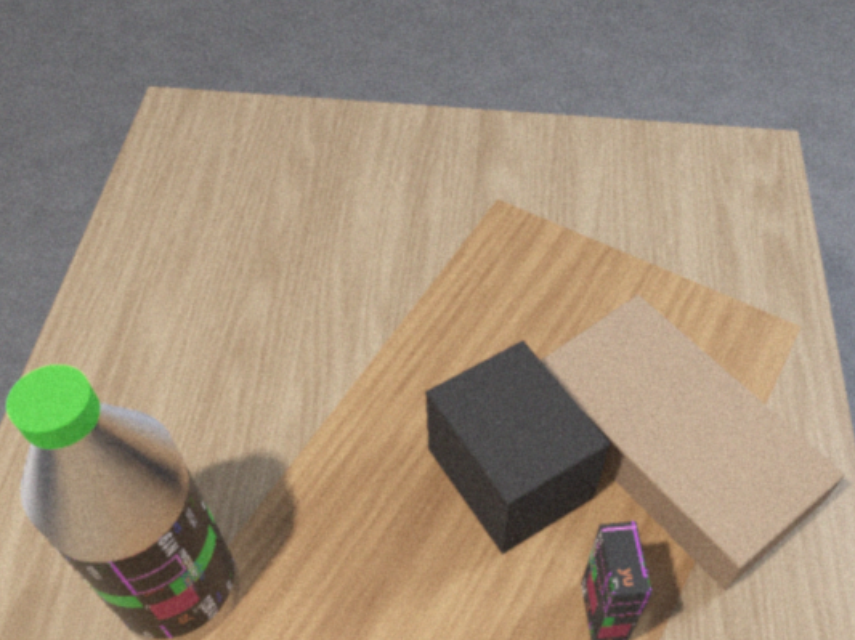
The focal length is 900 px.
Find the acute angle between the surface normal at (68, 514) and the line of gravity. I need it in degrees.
64
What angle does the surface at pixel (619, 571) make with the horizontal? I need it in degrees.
1
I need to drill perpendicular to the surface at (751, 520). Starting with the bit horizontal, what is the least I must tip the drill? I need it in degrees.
90
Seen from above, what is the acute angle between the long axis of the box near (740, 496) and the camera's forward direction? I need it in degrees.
36
